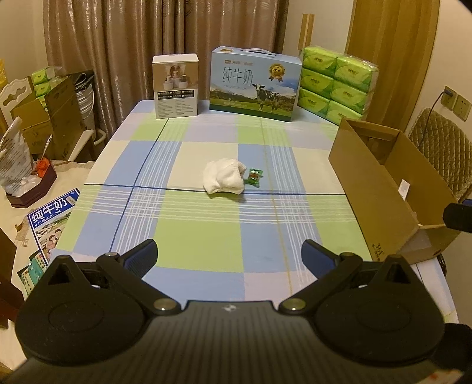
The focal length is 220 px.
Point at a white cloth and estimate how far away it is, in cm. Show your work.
Pixel: (221, 175)
Endpoints: (224, 158), (224, 191)
Span in pixels = 191 - 158 = 33 px
True span ≈ 6.8 cm
Depth = focal length · true span / span in pixels = 220 · 6.8 / 33 = 45.3 cm
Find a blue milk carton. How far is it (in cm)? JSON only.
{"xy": [254, 81], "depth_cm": 62.2}
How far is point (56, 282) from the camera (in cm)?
6.2
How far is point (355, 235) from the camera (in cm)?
38.5
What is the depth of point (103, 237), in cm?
34.4
